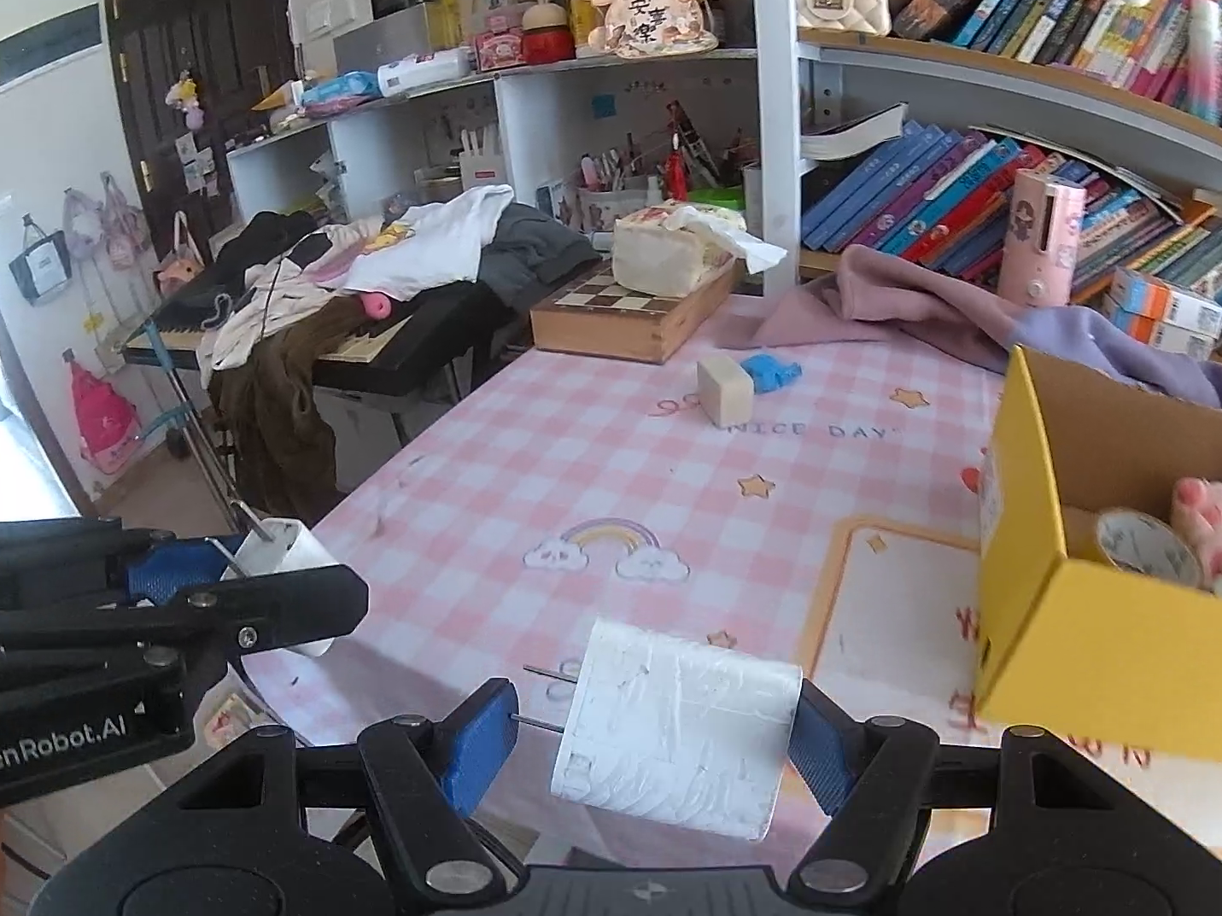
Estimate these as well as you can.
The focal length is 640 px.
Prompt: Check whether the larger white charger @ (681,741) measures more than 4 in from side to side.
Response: no

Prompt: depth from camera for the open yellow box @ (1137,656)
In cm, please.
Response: approx. 22.9 cm

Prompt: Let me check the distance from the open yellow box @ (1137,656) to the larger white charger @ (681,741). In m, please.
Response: approx. 0.246 m

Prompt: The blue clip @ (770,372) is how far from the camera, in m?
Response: approx. 0.548 m

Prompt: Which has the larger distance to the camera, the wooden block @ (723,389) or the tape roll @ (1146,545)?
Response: the wooden block

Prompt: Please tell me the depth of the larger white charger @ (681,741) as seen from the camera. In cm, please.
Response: approx. 12.5 cm

